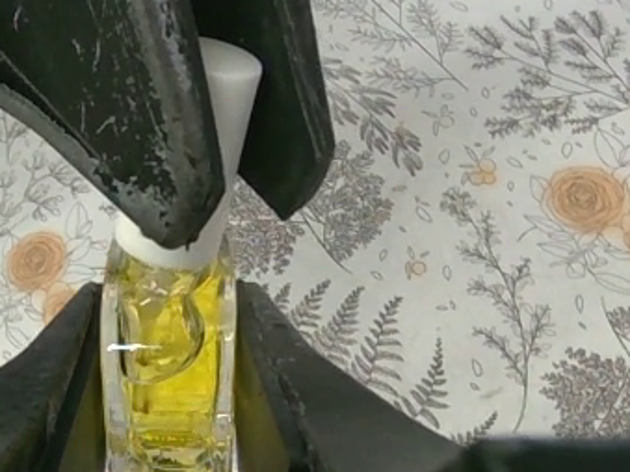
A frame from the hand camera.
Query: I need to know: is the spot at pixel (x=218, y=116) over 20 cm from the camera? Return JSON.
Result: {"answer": false}
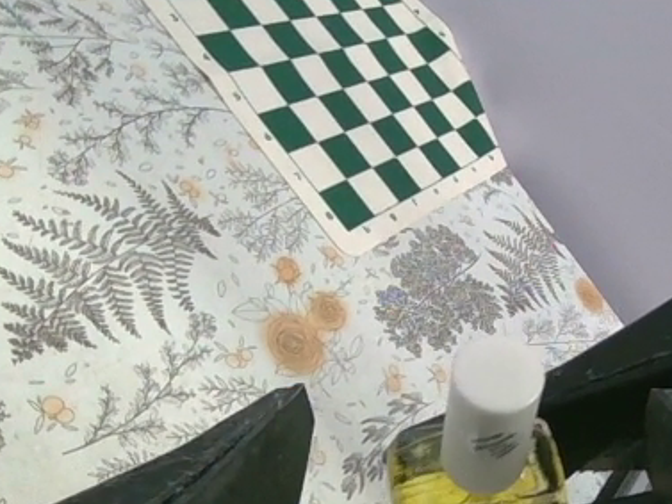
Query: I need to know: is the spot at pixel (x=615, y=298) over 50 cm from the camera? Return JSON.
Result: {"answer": true}
